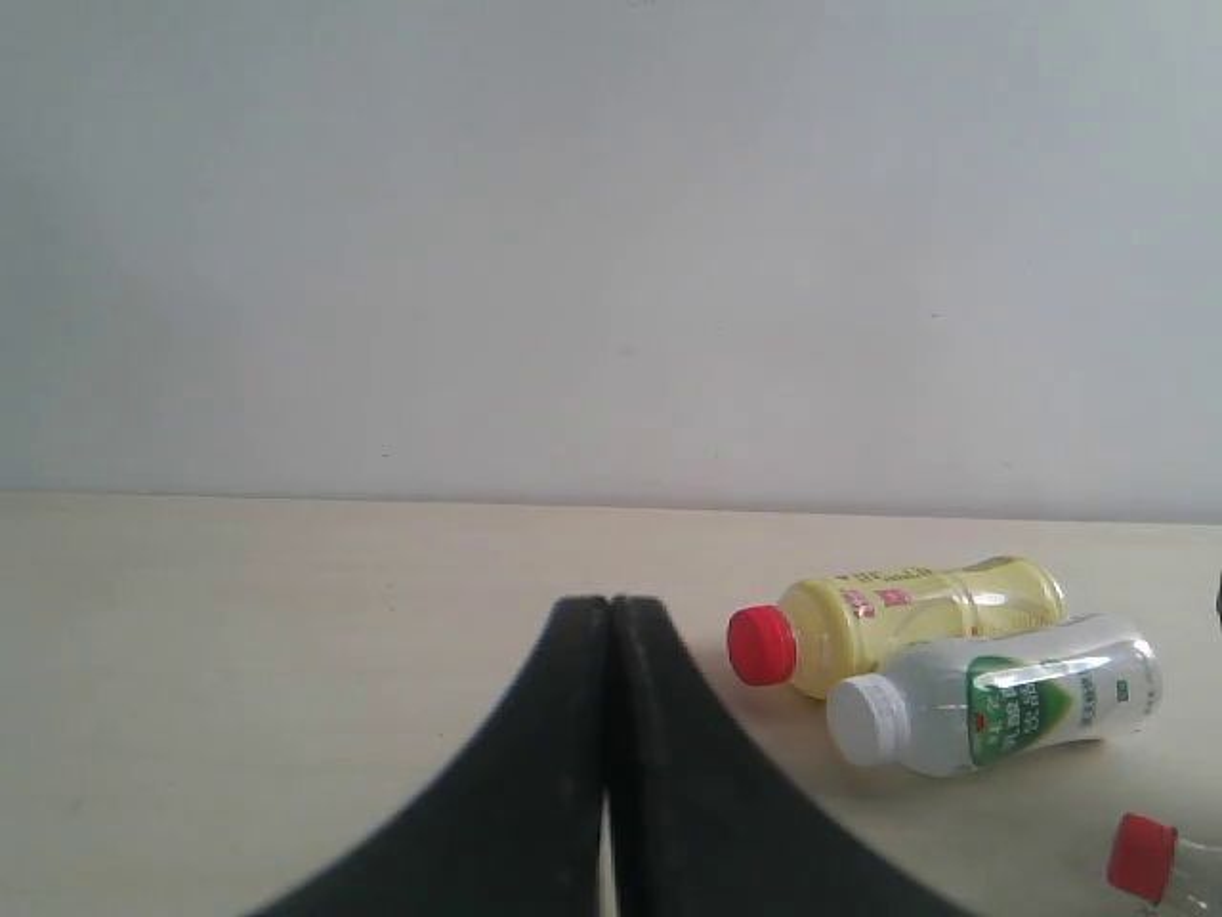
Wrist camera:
Do you know how wide the green label at (x=1016, y=707) is? (in centimeters) About 4.1 cm.
To pick up the red cap at (x=760, y=644), how wide is it across? (in centimeters) About 3.8 cm.
Report the depth value at the yellow bottle at (x=833, y=629). (in centimeters) About 48.8 cm.
